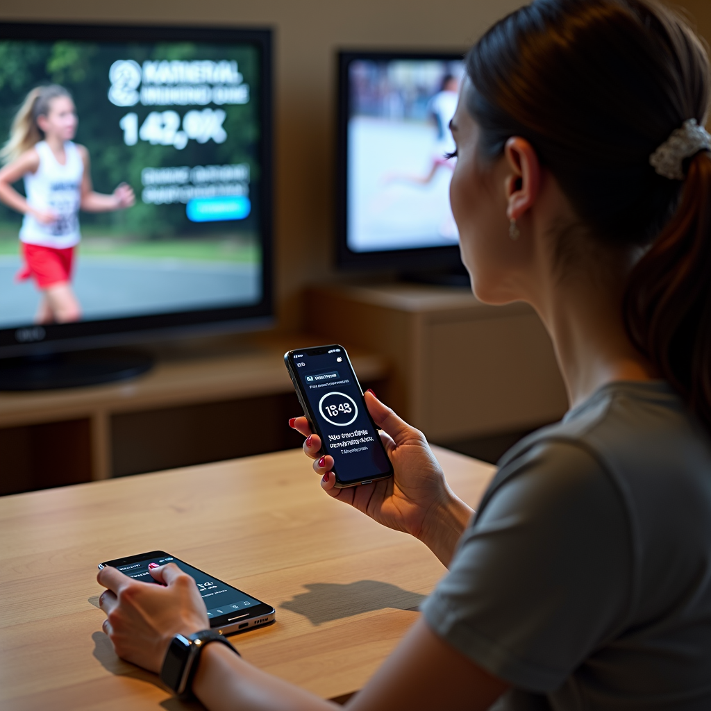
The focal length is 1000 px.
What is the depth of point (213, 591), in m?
1.071
